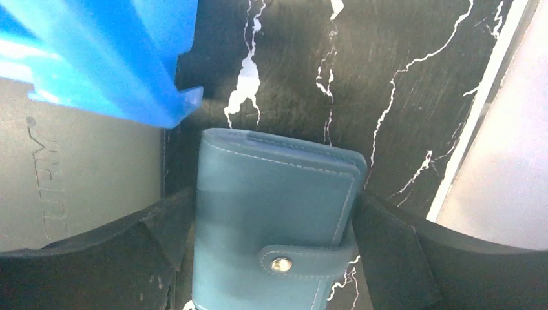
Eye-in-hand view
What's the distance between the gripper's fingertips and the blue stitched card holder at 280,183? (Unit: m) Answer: 0.034 metres
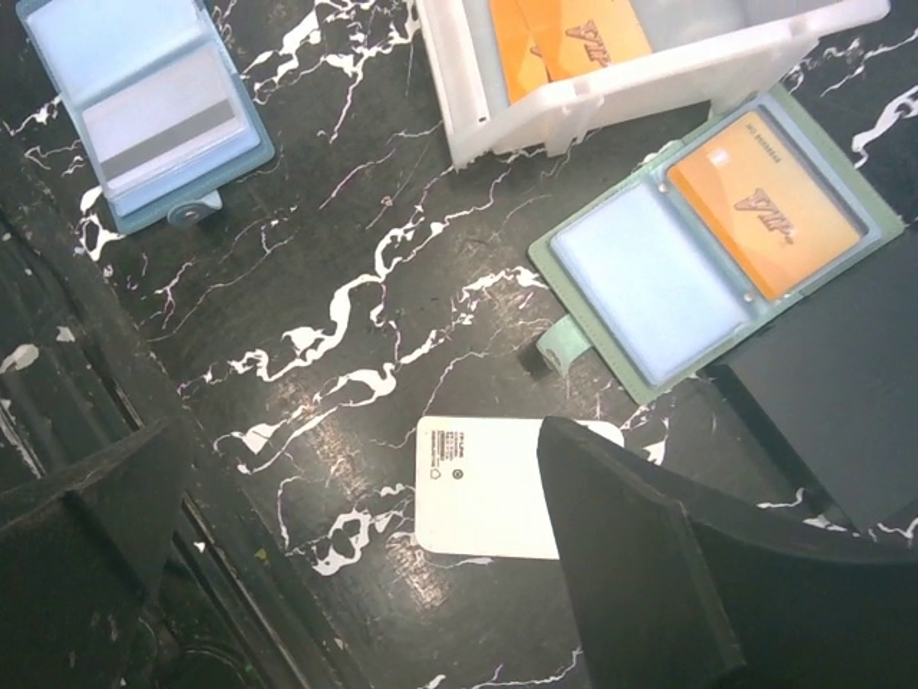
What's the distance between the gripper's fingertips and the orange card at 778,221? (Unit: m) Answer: 0.282 metres
